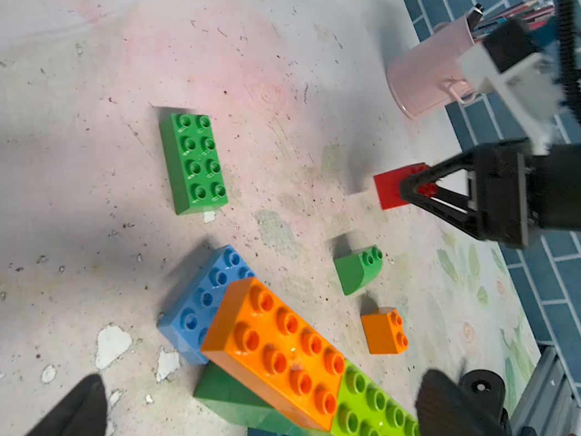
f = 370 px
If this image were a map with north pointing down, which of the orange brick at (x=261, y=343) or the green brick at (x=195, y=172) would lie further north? The orange brick
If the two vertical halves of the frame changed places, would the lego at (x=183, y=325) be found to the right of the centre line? Yes
